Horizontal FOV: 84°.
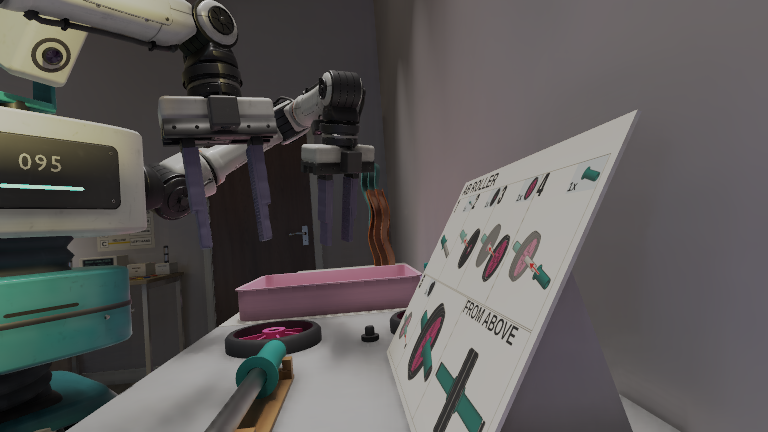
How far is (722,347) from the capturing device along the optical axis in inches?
13.34

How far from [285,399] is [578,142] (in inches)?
17.24

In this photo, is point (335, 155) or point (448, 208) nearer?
point (335, 155)

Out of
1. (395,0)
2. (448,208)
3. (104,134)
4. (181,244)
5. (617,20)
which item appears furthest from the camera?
(181,244)

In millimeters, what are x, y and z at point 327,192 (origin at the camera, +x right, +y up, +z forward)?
(-97, 40, 740)

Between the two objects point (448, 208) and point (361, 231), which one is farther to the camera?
point (361, 231)

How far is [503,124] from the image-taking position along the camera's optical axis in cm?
77.9

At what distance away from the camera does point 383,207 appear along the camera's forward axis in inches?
76.82

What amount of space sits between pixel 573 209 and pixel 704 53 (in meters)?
0.172

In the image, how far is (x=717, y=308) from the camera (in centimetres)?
34.1

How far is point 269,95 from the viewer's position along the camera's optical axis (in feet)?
11.111

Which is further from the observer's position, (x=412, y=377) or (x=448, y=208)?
(x=448, y=208)

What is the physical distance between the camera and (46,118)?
1.884 feet

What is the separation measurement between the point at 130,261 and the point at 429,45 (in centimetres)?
294.3

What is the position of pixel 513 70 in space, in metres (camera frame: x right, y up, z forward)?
(0.216, 0.242, 0.715)

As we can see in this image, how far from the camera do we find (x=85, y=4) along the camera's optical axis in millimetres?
408

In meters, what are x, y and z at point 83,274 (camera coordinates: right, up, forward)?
(-0.425, -0.083, 0.607)

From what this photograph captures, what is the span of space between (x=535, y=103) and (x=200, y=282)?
3191 mm

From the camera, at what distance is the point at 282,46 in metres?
3.408

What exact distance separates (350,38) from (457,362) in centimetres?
345.6

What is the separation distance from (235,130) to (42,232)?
0.299 m

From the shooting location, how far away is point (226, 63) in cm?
52.2

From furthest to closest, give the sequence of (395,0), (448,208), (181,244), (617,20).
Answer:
(181,244) > (395,0) > (448,208) > (617,20)
